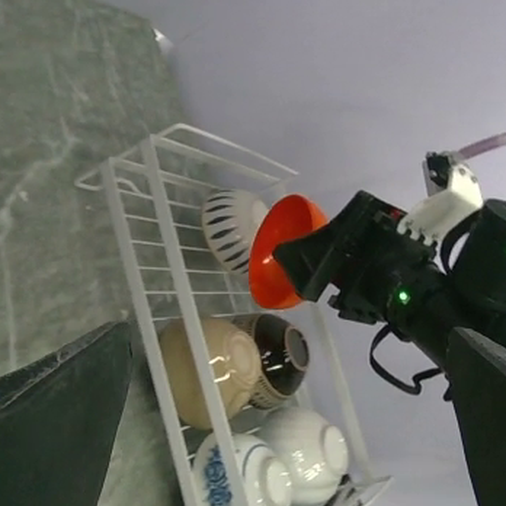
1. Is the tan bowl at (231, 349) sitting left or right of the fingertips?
left
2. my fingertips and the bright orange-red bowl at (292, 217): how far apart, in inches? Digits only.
16.0
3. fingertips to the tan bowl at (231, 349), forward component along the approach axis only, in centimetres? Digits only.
19.9
